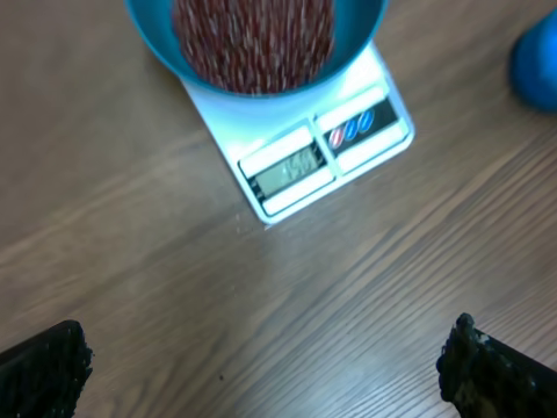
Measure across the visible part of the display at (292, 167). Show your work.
Physical size ≈ 5.6 cm
Edges: (259, 187), (316, 154)
Size in the image = √((316 - 259)² + (187 - 154)²) = 66 px
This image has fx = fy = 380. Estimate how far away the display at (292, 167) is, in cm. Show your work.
Depth = focal length × physical size / size in the image = 380 × 5.6 / 66 = 32.2 cm
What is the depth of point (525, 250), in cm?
35.2
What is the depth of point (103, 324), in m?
0.329
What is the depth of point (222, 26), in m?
0.278
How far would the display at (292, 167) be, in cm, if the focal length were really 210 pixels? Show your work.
Depth = focal length × physical size / size in the image = 210 × 5.6 / 66 = 17.8 cm
